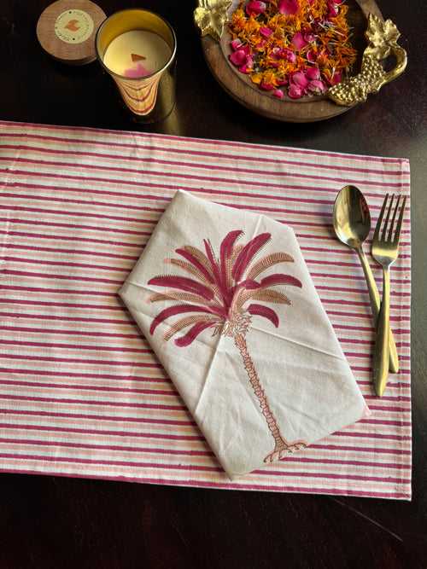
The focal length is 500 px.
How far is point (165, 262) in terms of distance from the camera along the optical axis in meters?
0.52

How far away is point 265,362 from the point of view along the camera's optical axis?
1.64 feet

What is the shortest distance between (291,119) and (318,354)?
27 cm

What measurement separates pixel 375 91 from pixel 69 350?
1.46 ft

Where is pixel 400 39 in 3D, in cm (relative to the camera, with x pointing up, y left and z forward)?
(30, -23, 62)

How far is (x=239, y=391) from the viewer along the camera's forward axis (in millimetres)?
492

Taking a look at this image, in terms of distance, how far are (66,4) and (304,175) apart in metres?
0.34

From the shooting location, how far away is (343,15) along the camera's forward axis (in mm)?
582

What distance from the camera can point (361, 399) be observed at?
19.7 inches

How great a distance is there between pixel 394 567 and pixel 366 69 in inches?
21.2

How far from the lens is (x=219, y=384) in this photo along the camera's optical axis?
493 millimetres

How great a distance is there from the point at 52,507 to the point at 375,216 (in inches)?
18.3

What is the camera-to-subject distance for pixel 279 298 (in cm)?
52

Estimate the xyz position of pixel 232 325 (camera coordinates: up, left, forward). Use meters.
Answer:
(-0.04, -0.02, 0.50)

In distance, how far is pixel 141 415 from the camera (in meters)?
0.50

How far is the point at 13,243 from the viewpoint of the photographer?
54cm

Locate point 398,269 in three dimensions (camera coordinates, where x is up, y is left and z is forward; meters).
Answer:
(0.02, -0.21, 0.56)

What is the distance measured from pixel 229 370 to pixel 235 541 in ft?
0.57
